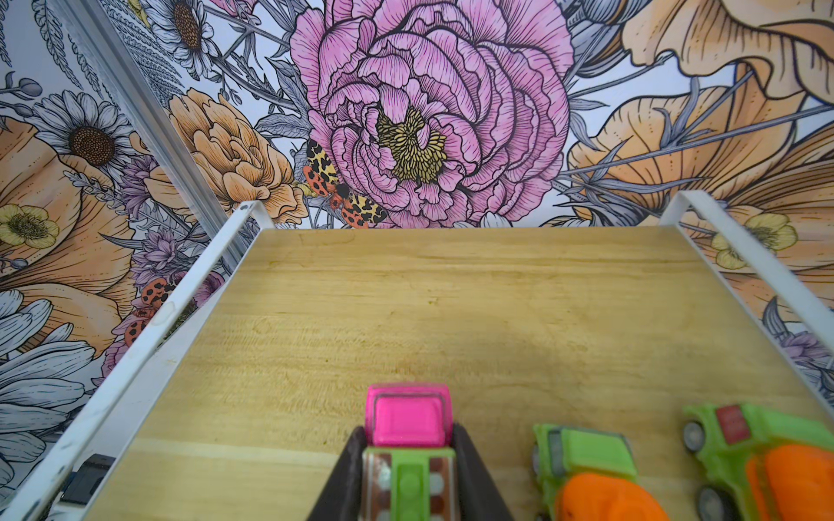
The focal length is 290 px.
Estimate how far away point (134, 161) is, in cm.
51.9
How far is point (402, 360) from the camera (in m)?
0.145
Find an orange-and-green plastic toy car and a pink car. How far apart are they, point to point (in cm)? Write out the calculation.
Orange-and-green plastic toy car: at (583, 462), depth ≈ 8.6 cm
Pink car: at (406, 409), depth ≈ 8.2 cm
Offset in the image plane ≈ 5.4 cm
Depth offset = 8.6 - 8.2 = 0.4 cm
Total distance = √(offset in the image plane² + depth offset²) = √(5.4² + 0.4²) = 5.4 cm
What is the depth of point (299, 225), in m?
0.592
